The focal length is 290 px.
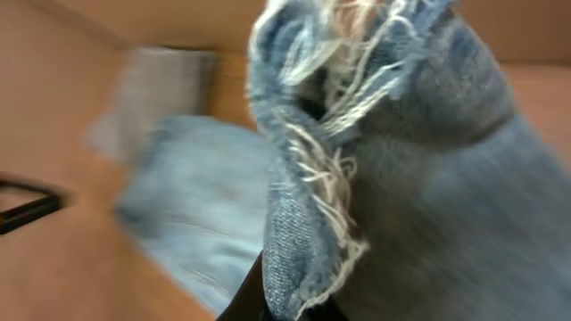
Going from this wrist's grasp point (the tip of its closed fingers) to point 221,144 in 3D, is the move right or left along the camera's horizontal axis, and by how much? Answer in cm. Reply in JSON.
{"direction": "left", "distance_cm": 9.9}

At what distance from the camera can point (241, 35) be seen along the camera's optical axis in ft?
1.452

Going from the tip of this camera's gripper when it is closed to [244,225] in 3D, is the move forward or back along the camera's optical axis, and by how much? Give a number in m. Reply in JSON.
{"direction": "forward", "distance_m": 0.305}

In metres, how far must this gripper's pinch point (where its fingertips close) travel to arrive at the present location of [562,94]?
0.322

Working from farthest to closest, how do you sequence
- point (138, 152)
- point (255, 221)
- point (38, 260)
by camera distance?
point (38, 260) > point (138, 152) > point (255, 221)

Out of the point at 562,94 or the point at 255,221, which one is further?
the point at 255,221

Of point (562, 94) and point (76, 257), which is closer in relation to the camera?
point (562, 94)

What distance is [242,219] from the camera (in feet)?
1.329

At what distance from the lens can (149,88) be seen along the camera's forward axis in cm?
54.7

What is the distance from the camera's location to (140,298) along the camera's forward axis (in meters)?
0.459

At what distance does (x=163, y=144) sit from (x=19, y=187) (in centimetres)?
22.0

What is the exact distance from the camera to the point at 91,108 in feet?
2.557

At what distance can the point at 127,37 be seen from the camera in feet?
2.098

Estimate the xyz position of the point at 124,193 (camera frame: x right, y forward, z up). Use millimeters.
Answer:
(-311, 565, -68)

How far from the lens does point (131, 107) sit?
1.896 ft

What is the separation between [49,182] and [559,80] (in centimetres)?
100.9

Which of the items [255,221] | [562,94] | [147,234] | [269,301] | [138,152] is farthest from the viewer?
[138,152]

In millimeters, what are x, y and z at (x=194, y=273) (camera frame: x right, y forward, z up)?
(-129, 419, -166)

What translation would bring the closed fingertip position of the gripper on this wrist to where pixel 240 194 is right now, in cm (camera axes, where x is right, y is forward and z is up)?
(-6.1, 32.5, -1.7)

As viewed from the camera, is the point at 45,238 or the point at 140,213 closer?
the point at 140,213

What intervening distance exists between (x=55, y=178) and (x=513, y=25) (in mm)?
971

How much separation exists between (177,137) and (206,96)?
0.092 meters

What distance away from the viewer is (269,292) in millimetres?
64

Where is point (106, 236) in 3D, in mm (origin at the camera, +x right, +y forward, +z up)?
(-342, 556, -150)

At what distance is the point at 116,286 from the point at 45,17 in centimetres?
63.0

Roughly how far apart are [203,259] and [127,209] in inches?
9.03

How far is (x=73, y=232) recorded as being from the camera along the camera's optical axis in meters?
0.625
